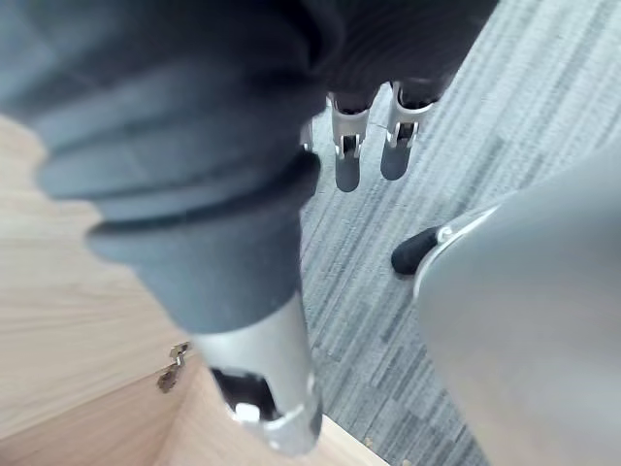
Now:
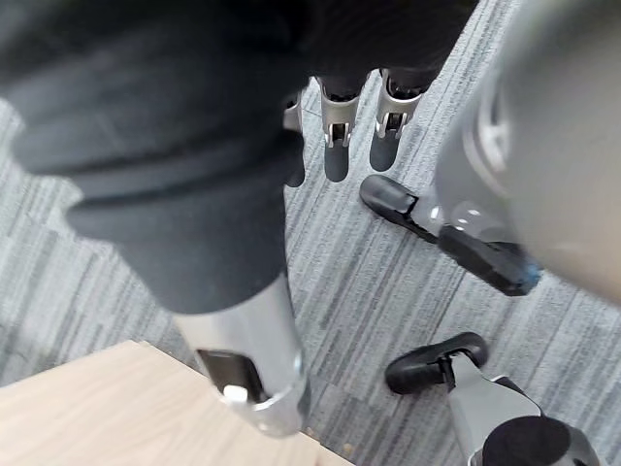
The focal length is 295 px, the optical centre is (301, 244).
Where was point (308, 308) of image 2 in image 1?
[369, 321]
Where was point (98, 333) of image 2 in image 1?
hidden
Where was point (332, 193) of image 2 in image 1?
[400, 209]
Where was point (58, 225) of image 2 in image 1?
hidden
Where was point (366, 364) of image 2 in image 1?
[428, 384]
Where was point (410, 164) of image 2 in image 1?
[489, 180]
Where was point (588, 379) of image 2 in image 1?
out of view
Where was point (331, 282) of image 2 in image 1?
[395, 298]
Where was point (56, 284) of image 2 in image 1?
hidden
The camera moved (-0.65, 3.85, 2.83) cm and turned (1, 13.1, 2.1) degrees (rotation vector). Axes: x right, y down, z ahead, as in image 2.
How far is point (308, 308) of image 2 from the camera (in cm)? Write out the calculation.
Same point in image 1: (369, 321)
Lens distortion: small
Without the rotation = (369, 321) rotated by (-1, -13.1, -2.1) degrees = (303, 323)
Parallax in y = 323 - 308 = 15 px
Pixels from centre = 323 - 244 = 79 px
Depth = (focal length · move down - pixels from centre · move ahead) / parallax = (295 · 3.85 - 79 · 2.83) / 15 = (1135.75 - 223.57) / 15 = 912.18 / 15 = 60.8 cm
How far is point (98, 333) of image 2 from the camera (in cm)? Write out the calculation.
Same point in image 1: hidden, so can't triangulate
Depth ≈ 66.9 cm
